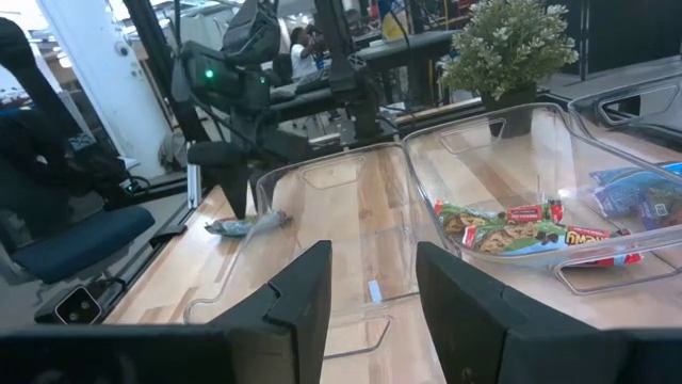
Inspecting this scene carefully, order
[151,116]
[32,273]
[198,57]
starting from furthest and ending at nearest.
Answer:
1. [151,116]
2. [32,273]
3. [198,57]

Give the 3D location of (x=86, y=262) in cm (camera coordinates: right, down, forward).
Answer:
(-108.8, 29.3, 145.4)

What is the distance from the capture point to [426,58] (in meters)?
1.162

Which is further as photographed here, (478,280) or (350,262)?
(350,262)

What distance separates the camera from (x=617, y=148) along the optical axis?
464mm

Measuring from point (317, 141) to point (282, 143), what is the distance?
299 millimetres

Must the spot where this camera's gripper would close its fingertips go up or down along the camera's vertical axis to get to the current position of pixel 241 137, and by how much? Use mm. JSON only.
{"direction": "up", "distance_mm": 94}

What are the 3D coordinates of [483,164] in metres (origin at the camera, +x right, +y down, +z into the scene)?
(0.216, -0.045, 0.529)

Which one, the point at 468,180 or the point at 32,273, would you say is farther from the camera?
the point at 32,273

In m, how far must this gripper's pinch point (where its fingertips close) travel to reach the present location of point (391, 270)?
0.263

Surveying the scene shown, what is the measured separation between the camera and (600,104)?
1.833 ft

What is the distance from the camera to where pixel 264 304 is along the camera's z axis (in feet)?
0.212

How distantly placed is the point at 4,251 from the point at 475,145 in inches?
82.57

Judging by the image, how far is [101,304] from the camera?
16.39 inches

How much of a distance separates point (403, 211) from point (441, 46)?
88.8 centimetres

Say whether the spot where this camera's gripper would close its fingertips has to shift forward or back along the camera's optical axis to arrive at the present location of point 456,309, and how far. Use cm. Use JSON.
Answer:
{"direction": "back", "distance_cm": 3.3}

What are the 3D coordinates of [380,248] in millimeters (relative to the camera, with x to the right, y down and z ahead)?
(45, 63, 404)

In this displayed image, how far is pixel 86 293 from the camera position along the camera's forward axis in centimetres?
39.6

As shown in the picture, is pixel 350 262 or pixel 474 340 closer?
pixel 474 340

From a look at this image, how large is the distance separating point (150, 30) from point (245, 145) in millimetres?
386

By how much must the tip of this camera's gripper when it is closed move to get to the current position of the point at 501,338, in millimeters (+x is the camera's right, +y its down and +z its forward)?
(17, 6, -50)

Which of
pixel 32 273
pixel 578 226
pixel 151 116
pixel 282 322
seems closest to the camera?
pixel 282 322

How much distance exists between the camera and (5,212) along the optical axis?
1.613 meters

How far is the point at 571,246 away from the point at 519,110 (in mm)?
351

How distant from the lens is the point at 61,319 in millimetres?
361

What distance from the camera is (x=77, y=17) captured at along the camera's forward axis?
3.104 meters

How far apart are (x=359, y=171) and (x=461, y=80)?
0.229m
